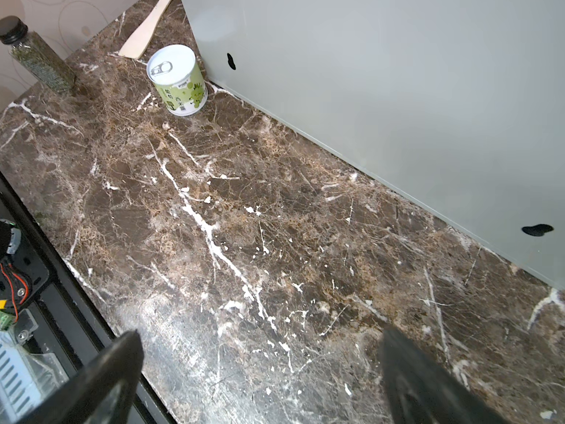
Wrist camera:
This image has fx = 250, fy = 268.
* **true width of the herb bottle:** 5.1 centimeters
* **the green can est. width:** 6.8 centimeters
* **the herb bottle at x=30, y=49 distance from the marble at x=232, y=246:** 43.9 centimeters
